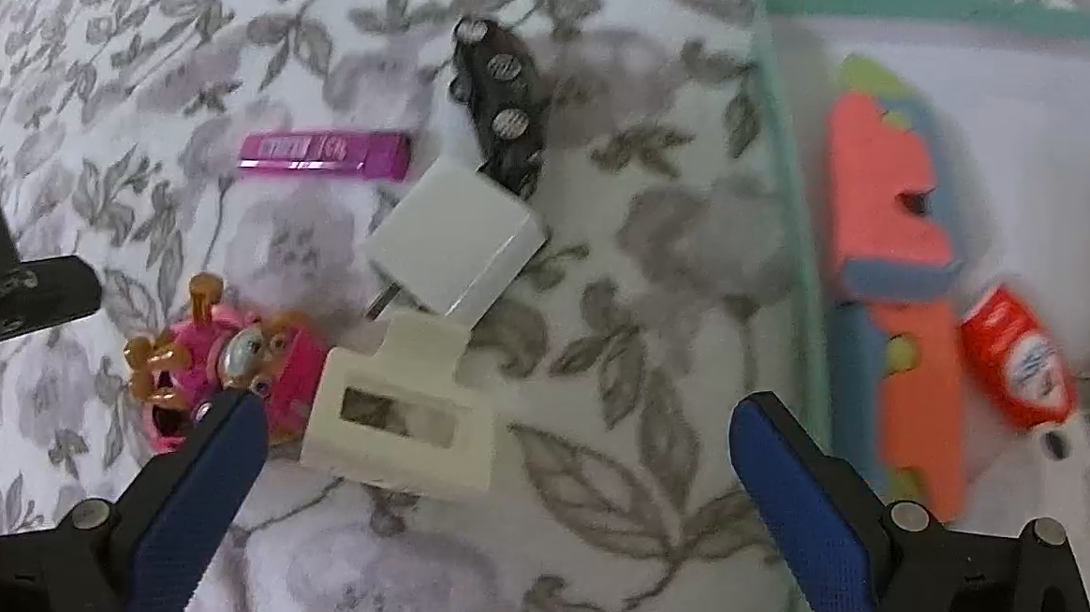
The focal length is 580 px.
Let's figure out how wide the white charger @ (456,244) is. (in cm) 4.4 cm
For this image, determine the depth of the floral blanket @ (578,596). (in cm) 14.2 cm
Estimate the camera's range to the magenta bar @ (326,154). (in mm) 215 mm
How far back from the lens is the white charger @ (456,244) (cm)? 16.9 cm
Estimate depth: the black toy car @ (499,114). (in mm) 176 mm
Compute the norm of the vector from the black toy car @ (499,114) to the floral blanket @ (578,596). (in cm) 14.8 cm
